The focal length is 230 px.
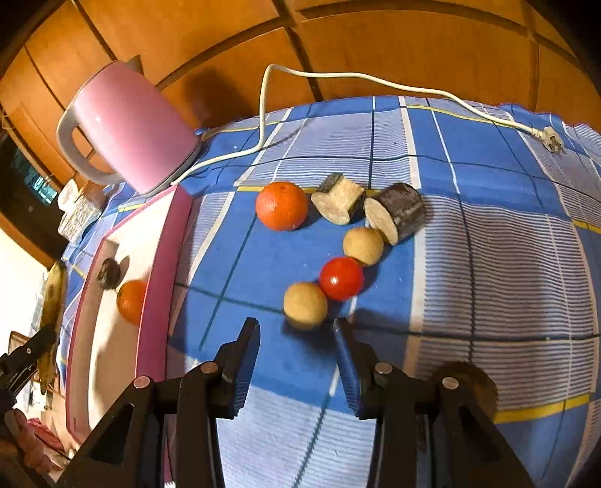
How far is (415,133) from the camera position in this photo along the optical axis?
0.19 meters

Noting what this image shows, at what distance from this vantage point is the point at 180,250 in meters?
0.20

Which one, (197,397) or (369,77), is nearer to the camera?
(197,397)

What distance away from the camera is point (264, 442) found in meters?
0.10

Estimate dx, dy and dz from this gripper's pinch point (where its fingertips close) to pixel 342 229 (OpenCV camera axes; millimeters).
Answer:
(33, -60, 36)

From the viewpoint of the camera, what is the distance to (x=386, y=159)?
0.19 meters

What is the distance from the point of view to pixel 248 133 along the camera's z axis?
0.31 metres

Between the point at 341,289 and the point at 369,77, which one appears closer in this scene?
the point at 341,289

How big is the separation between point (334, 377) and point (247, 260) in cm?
10.7

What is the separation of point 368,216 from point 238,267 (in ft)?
0.34

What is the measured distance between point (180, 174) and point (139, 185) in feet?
0.25

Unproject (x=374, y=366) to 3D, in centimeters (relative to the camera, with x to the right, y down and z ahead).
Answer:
(2.9, 3.9, 7.5)

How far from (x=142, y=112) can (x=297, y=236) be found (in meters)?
0.29

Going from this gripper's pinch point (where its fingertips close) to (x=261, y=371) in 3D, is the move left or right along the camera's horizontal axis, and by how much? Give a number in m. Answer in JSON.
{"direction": "left", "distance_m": 0.022}

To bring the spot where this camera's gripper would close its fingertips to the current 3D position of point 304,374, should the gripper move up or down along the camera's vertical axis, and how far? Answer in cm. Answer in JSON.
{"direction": "down", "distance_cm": 2.8}

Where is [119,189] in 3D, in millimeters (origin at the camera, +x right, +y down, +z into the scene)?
(-498, -206, 489)

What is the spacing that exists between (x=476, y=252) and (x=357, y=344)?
0.11 meters

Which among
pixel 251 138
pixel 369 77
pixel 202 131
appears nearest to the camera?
pixel 369 77

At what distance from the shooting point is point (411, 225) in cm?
12.7

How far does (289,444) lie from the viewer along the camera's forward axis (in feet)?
0.33

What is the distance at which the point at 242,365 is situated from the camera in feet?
0.26

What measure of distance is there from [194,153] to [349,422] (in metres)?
0.39

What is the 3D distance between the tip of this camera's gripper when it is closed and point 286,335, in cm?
1.3

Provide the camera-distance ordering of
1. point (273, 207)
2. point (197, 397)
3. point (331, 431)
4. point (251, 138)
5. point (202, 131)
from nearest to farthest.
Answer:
1. point (197, 397)
2. point (331, 431)
3. point (273, 207)
4. point (251, 138)
5. point (202, 131)

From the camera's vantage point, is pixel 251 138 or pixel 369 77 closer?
pixel 369 77

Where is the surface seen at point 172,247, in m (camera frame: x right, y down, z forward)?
(-0.115, -0.014, 0.194)

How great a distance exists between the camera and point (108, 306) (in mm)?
217
